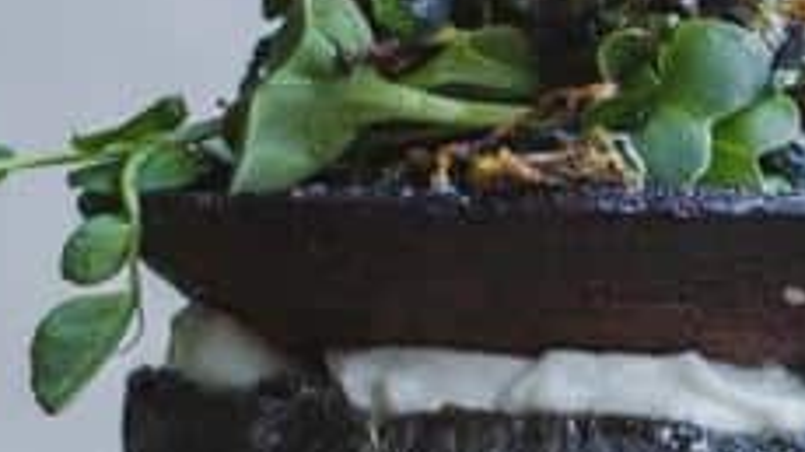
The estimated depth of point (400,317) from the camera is 660 millimeters.
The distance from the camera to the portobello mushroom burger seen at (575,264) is 656 millimeters.
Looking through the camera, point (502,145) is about 662 millimeters away.
